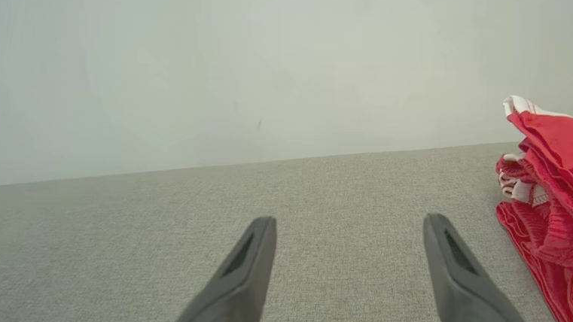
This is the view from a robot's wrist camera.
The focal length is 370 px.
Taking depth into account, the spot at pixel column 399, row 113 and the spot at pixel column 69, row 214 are 48.4 centimeters apart.
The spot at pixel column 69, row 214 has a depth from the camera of 43.9 centimeters.
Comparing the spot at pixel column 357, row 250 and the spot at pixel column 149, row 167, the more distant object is the spot at pixel column 149, row 167.
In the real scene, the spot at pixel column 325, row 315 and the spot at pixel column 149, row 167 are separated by 59.0 centimeters, point to point.
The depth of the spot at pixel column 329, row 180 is 41.1 centimeters.
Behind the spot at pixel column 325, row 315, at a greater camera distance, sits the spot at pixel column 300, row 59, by 39.9 centimeters.
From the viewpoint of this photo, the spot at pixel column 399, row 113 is 63.2 centimeters away.
